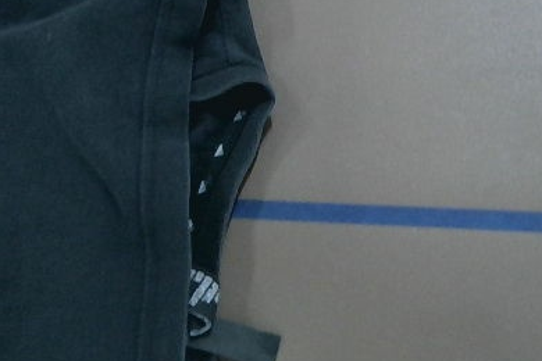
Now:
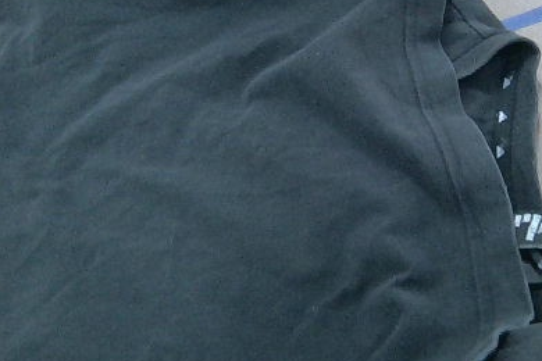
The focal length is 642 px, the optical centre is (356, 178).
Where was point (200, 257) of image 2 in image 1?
out of view
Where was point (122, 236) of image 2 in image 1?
out of view
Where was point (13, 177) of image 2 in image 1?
out of view
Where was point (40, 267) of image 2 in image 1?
out of view
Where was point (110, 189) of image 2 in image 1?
out of view
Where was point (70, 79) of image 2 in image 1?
out of view
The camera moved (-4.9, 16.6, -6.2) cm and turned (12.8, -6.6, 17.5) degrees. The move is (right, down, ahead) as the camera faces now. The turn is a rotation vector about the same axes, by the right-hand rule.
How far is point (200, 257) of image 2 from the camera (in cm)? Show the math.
In image 1: out of view, so can't triangulate
Depth by eye ≈ 33.9 cm
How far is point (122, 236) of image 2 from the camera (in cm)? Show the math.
In image 1: out of view, so can't triangulate
Depth by eye ≈ 36.3 cm
